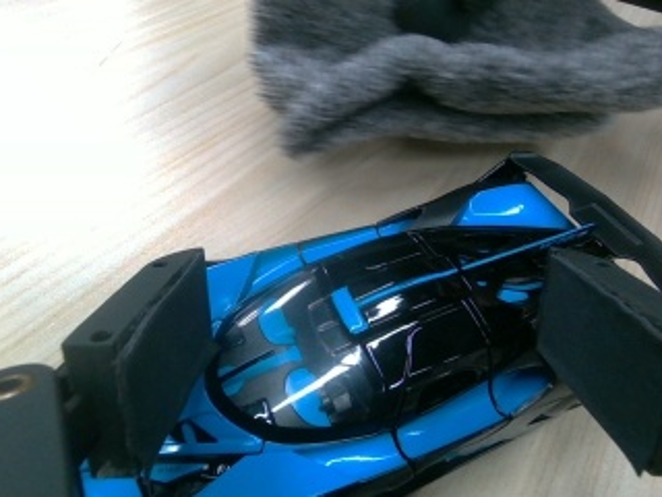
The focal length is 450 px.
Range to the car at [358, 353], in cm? I'd say 9.7 cm.
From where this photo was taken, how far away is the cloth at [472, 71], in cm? 14.5 cm.
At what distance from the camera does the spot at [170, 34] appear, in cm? That's 24.5 cm.
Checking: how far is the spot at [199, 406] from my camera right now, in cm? 8.9 cm from the camera.
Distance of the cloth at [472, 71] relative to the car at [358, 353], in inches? My estimate is 4.0 in.
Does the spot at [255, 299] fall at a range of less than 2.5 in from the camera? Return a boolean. false
